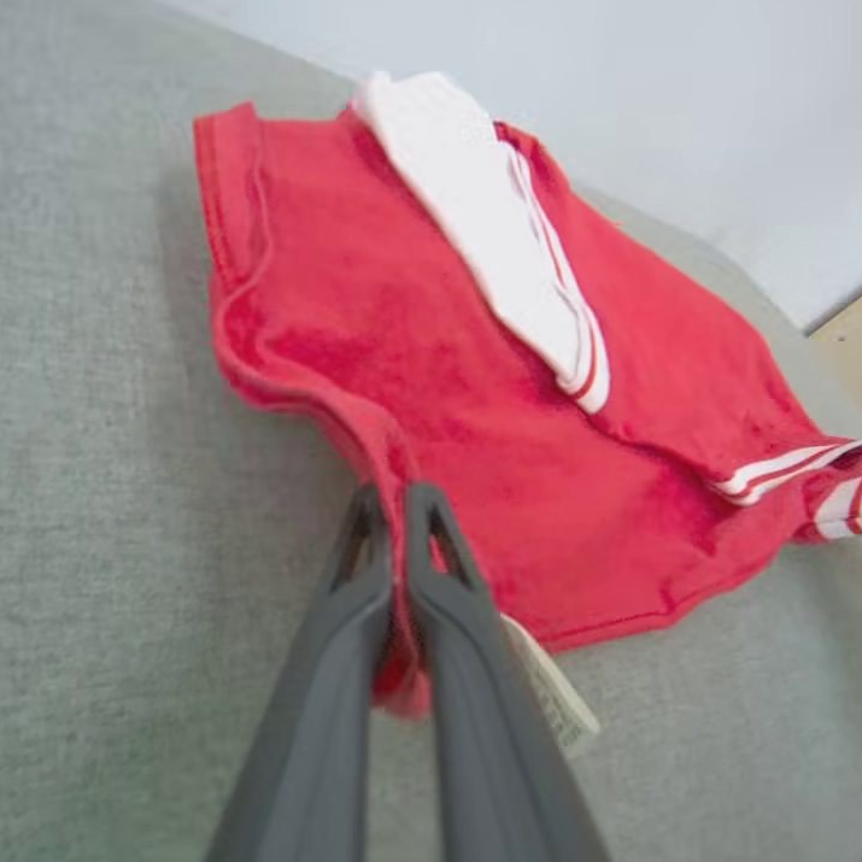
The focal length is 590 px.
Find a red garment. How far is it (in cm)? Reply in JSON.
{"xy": [361, 341], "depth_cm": 15.9}
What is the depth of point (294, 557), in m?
0.13
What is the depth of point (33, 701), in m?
0.10
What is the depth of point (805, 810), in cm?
19.0
